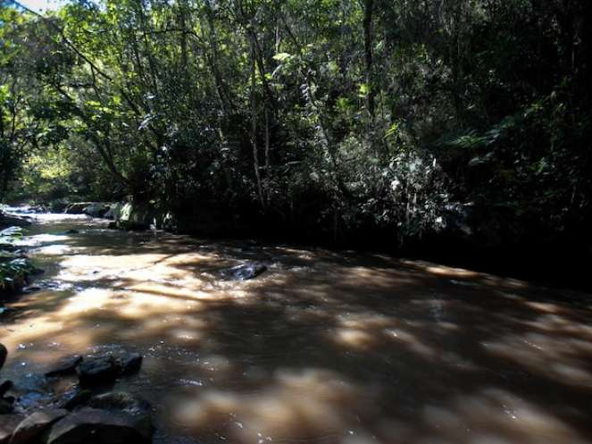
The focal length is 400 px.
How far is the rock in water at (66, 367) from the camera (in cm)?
351.8
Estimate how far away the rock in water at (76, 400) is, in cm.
294.3
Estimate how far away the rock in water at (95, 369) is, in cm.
334.0
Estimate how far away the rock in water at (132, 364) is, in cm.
355.4
